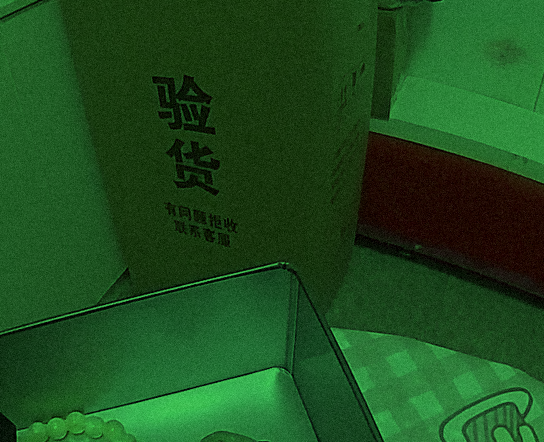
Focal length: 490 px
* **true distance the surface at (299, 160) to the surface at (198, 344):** 59.5 centimetres
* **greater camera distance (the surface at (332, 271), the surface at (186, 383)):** The surface at (332, 271)
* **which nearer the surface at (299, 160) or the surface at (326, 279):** The surface at (299, 160)
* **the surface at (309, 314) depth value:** 16.8 centimetres
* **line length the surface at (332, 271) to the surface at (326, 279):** 3.5 centimetres
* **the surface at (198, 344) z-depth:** 19.0 centimetres
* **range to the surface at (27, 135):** 75.5 centimetres
